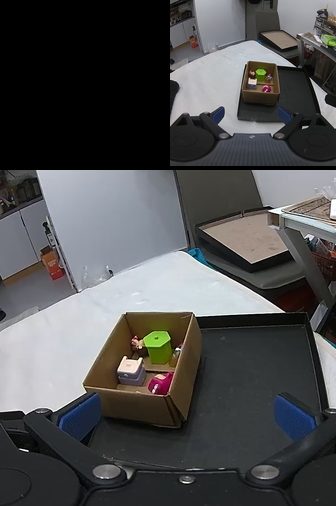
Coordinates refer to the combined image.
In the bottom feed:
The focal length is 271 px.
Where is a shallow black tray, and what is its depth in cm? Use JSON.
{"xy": [255, 380], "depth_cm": 47.1}
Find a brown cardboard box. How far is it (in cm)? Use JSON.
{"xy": [139, 406], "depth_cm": 39.0}
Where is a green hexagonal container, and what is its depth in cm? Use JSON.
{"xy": [158, 347], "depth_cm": 50.2}
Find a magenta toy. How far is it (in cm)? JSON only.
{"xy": [160, 382], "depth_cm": 44.0}
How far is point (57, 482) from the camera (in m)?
0.048
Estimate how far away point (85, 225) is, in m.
1.560
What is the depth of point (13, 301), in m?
2.045
